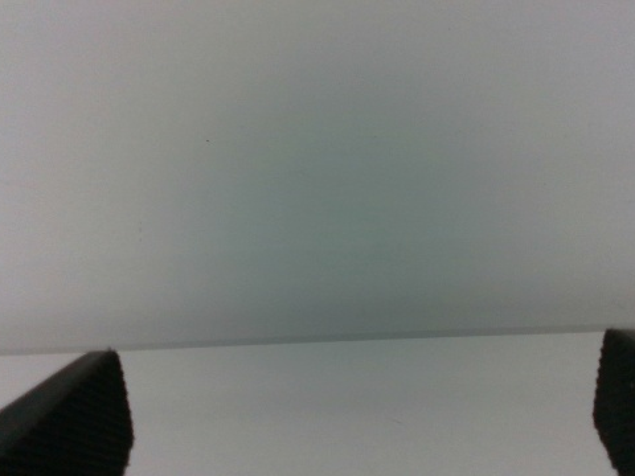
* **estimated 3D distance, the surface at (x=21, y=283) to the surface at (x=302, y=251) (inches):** 12.2
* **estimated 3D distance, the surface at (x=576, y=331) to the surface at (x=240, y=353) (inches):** 14.8
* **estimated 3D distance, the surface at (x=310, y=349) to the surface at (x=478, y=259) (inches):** 8.1
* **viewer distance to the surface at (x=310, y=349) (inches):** 23.6
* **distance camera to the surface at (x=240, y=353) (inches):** 23.5
